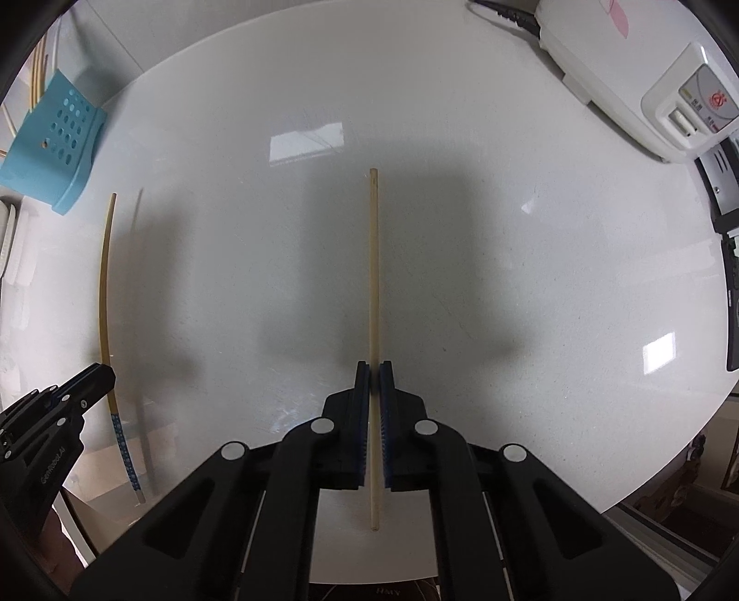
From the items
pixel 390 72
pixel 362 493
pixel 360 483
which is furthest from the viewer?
pixel 390 72

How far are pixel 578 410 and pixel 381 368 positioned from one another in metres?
0.130

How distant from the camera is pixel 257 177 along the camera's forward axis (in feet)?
0.508

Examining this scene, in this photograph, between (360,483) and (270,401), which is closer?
(360,483)

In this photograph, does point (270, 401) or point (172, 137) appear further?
point (172, 137)

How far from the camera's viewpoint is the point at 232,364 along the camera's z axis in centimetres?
14.3

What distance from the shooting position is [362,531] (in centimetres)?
12.9

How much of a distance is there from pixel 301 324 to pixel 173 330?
0.089 metres

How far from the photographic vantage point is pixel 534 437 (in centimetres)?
13.4

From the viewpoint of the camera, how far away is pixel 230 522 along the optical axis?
45 millimetres

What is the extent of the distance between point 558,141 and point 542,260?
4.01 inches

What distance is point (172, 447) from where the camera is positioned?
0.448 ft

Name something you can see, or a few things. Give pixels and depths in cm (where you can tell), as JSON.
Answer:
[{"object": "plain pale chopstick", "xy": [374, 278], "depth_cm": 14.5}, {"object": "blue-ended chopstick", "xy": [103, 287]}]

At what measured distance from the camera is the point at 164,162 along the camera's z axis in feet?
0.528

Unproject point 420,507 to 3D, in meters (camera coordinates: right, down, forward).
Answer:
(0.026, 0.118, 0.130)

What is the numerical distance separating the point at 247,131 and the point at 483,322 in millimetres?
197

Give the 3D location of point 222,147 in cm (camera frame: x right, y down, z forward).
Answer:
(-10.9, -10.9, 15.9)

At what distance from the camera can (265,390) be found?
141 millimetres
